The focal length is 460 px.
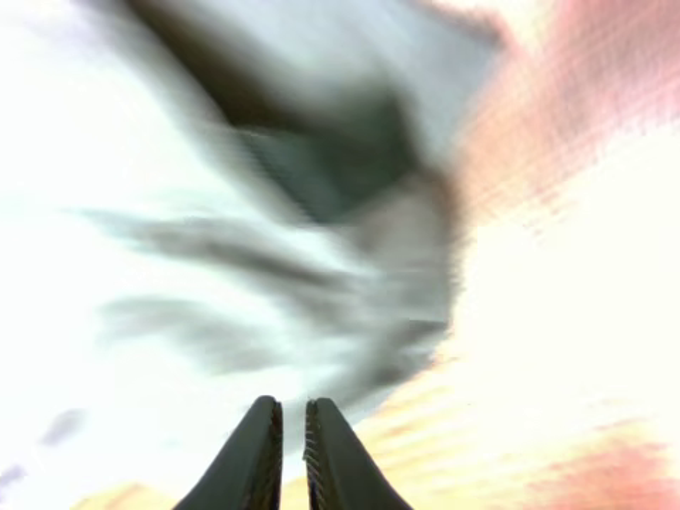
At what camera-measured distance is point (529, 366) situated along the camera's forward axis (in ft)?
0.554

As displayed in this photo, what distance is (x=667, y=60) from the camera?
0.368ft

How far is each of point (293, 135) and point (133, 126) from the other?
6.6cm

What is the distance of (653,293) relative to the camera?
0.466 ft

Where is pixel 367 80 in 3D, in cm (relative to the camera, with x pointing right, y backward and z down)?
(0.8, -13.4, -5.1)

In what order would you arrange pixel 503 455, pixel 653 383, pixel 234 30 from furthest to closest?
pixel 503 455 → pixel 653 383 → pixel 234 30

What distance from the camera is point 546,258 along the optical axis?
5.76 inches

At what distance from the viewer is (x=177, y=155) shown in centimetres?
16.8

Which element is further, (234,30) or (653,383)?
(653,383)

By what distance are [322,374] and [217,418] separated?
0.267 ft

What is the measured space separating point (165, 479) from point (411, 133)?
28.4 cm

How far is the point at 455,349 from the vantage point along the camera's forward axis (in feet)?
0.575

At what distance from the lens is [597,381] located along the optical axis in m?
0.164

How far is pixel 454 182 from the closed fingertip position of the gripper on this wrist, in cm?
8.6

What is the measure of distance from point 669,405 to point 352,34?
154 mm

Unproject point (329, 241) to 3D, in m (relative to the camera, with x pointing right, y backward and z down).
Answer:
(-0.004, -0.169, -0.005)

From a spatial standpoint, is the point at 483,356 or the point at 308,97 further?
the point at 483,356

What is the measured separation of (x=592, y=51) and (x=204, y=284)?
0.159m

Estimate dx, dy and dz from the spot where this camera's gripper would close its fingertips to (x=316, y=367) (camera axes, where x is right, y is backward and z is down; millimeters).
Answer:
(-1, -111, 16)

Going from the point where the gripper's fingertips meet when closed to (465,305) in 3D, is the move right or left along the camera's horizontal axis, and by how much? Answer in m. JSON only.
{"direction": "right", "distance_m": 0.053}

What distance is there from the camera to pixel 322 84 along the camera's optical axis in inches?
5.46

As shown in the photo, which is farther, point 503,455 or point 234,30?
point 503,455

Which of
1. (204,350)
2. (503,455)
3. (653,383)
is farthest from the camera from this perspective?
(204,350)

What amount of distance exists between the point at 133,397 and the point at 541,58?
26.2 cm

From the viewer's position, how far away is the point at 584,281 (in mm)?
146

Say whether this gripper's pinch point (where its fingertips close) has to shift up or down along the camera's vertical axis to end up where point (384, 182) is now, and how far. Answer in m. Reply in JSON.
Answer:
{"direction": "up", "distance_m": 0.058}

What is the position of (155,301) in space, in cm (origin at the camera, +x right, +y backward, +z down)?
(-9.0, -21.6, 2.2)
